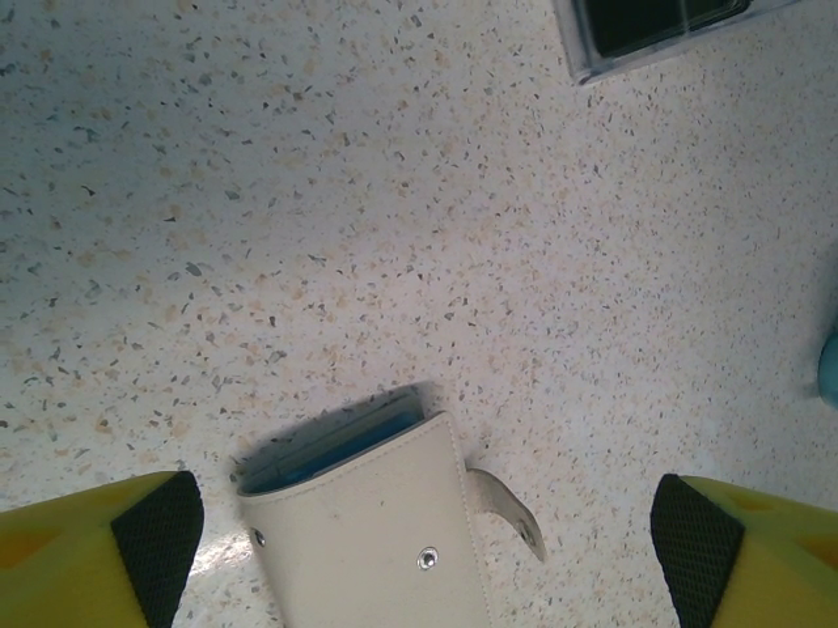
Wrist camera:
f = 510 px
Query: In a left-to-right mirrored copy of this picture, which half holds the light blue mug @ (x=828, y=369): left or right?
Result: left
Query: If I push the light blue mug @ (x=828, y=369) from its left side, will it move toward the centre or away from the centre of the photo?
Result: away from the centre
